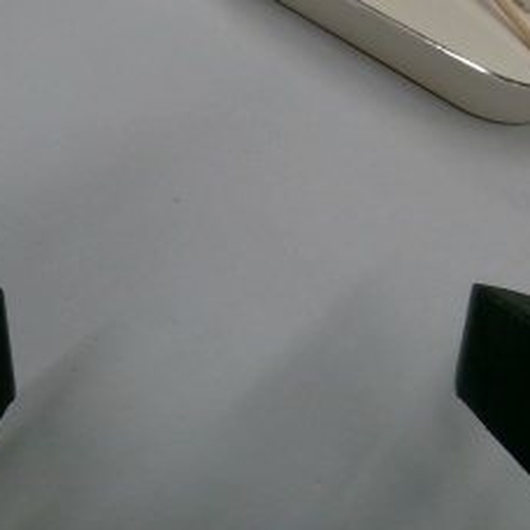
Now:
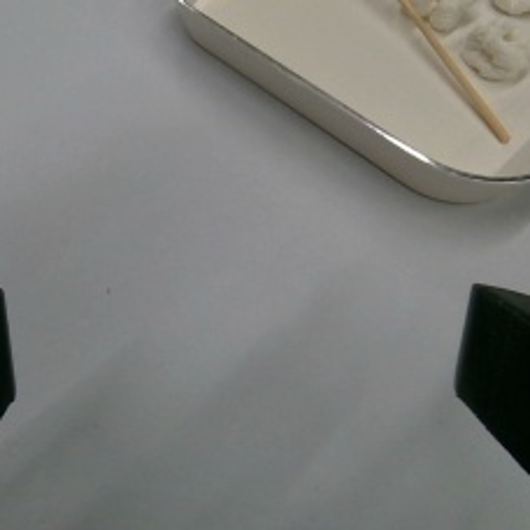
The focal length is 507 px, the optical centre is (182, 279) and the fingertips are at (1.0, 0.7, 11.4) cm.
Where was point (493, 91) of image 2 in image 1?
out of view
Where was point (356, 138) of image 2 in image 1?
[410, 59]
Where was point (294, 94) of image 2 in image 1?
[346, 20]
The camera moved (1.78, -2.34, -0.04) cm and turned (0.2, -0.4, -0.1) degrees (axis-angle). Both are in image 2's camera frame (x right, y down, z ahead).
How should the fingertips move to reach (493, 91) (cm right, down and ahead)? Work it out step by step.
Match in image 1: out of view, so can't triangulate
Estimated depth: about 17.8 cm
Right of the camera: about 11.1 cm
Down from the camera: about -6.7 cm
Offset = (right, down, depth) - fingertips = (11.1, -6.7, 17.8) - (1.0, 0.7, 11.4) = (10.1, -7.4, 6.4) cm
Between the fingers? no
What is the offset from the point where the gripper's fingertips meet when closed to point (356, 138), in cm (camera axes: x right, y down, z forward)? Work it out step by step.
Match in image 1: (410, 59)
Lens distortion: small
Without the rotation = (410, 59) rotated by (-0.2, 0.4, 0.1) degrees = (414, 61)
Disparity in y = 61 - 138 = -77 px
Pixels from centre = 61 - 279 = -218 px
Depth = (focal length * move down - pixels from centre * move ahead) / disparity = (507 * (-2.34) - (-218) * (-0.04)) / (-77) = (-1186.38 - 8.72) / (-77) = -1195.1 / (-77) = 15.5 cm
Right of the camera = (x - centre x) * depth / focal length = (356 - 182) * 15.5 / 507 = 5.3 cm
Down from the camera = (y - centre y) * depth / focal length = (138 - 279) * 15.5 / 507 = -4.3 cm
Offset = (right, down, depth) - fingertips = (5.3, -4.3, 15.5) - (1.0, 0.7, 11.4) = (4.3, -5.0, 4.1) cm
Between the fingers? no
